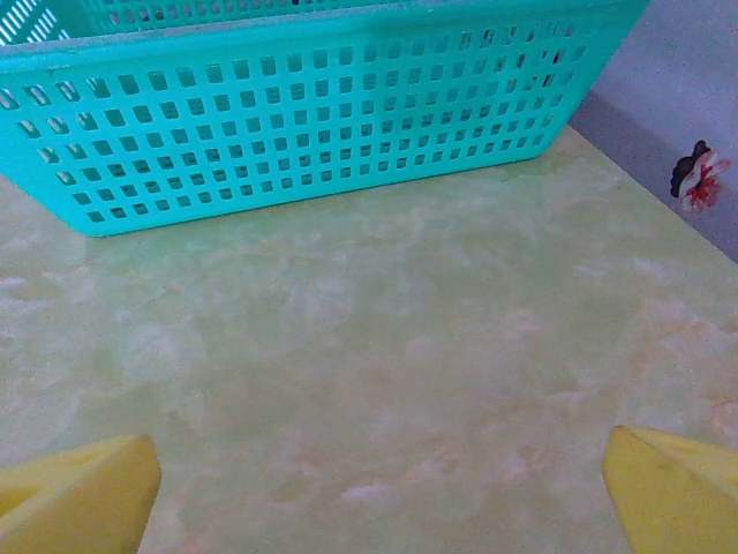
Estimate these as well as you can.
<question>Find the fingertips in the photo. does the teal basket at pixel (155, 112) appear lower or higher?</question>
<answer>higher</answer>
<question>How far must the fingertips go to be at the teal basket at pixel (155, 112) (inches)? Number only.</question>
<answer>6.4</answer>
